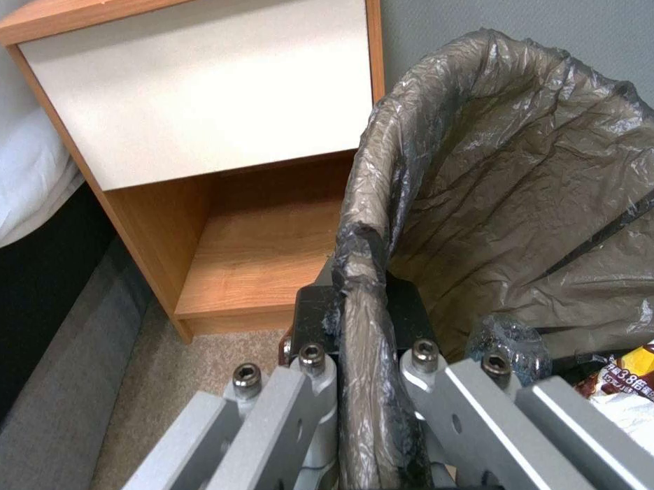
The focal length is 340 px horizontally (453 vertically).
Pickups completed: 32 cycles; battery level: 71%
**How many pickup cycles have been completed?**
32 pickup cycles have been completed.

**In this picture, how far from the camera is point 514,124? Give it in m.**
roughly 0.173 meters

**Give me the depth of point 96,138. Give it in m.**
roughly 0.384 meters

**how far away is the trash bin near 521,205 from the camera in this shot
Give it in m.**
roughly 0.197 meters

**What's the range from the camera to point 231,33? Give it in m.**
roughly 0.340 meters

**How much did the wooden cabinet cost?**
I can't tell the cabinet's price from a photo.

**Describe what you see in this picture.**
A gripper is holding the rim of a bin lined with a dark translucent plastic bag, next to a wooden cabinet with a white front panel and an open shelf.

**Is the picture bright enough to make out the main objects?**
Yes, the scene is lit well enough to see the main objects clearly.

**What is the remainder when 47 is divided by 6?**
The remainder is 5.

